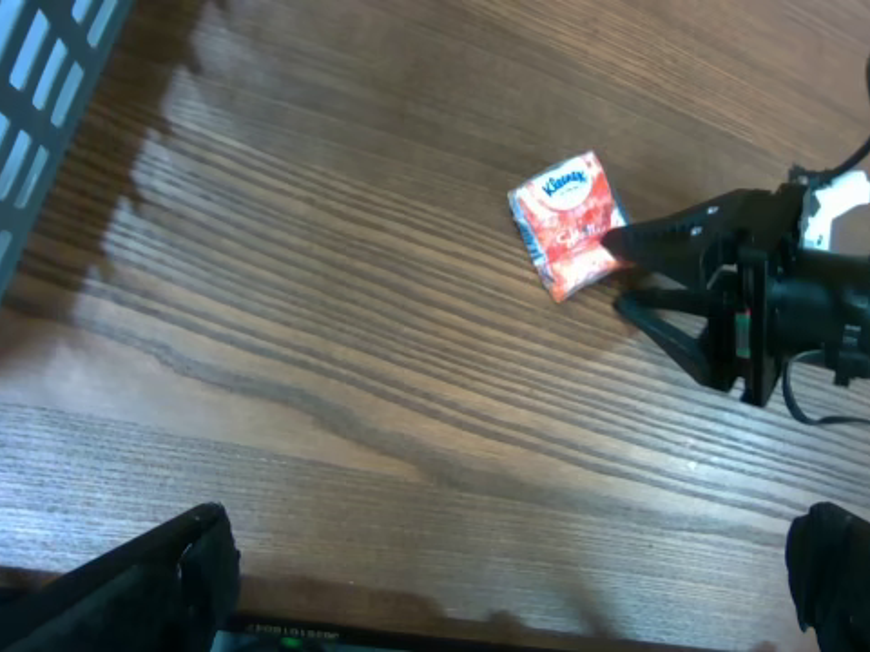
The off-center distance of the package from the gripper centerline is 2.6 cm right.
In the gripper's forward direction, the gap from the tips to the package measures 25.3 cm.
